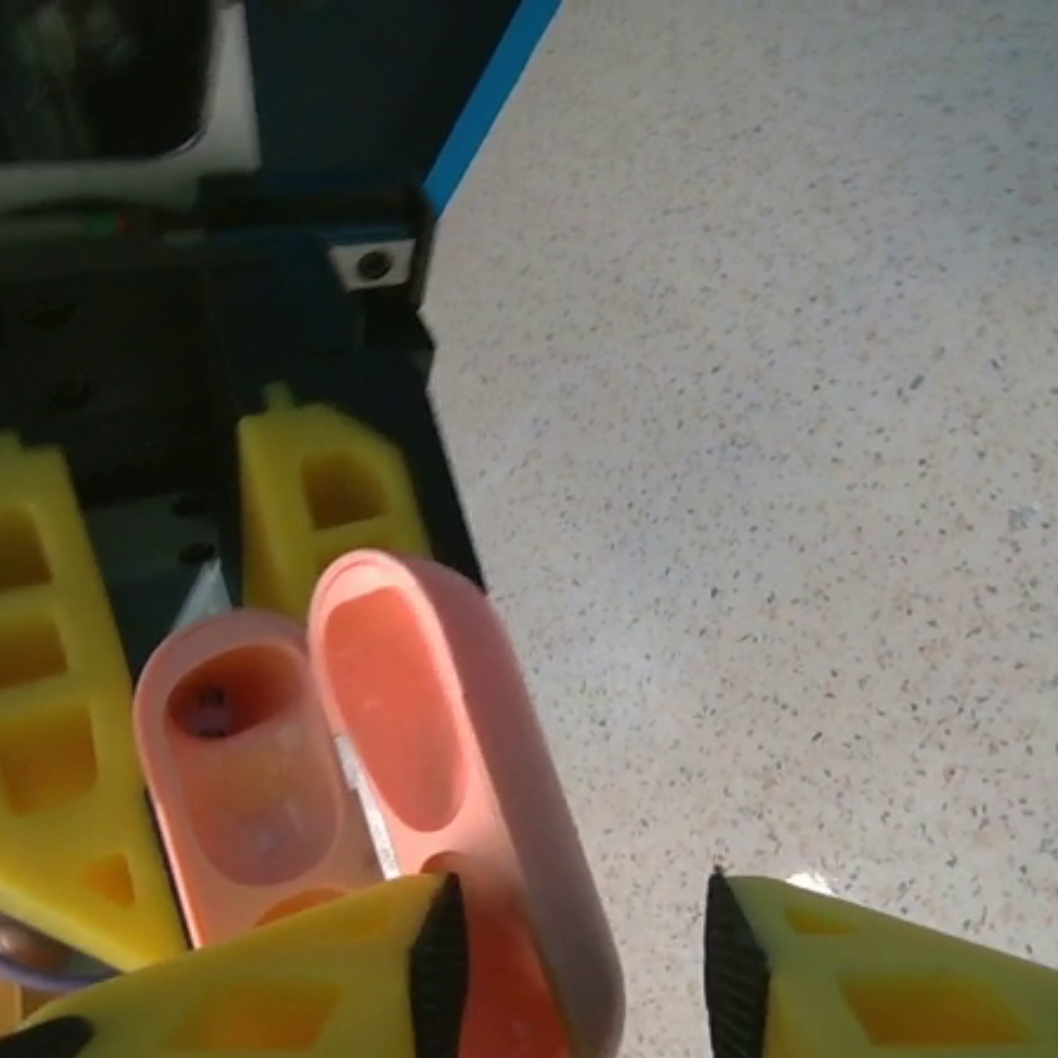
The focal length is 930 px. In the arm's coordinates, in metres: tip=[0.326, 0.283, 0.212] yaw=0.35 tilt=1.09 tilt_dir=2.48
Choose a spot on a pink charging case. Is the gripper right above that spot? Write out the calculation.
Pink charging case: at (412, 660)
Spot straight below the gripper: (583, 919)
Gap right in the picture ~ -0.006 m
Gap up in the picture ~ 0.025 m
Picture right, in the arm's axes = (cos(yaw), sin(yaw)) = (cos(0.35), sin(0.35)) = (0.939, 0.343)
Picture up, in the arm's axes = (-sin(yaw), cos(yaw)) = (-0.343, 0.939)
Move = gap right * picture right + gap up * picture up = -0.006 * (0.939, 0.343) + 0.025 * (-0.343, 0.939) = (-0.014, 0.021) m
Goal = tip + move = (0.326, 0.283) + (-0.014, 0.021) = (0.312, 0.304) m
Distance to move = sqrt((-0.014)**2 + 0.021**2) = 0.025 m
Lined up (within 0.02 m)? 0.025 >= 0.02, so no
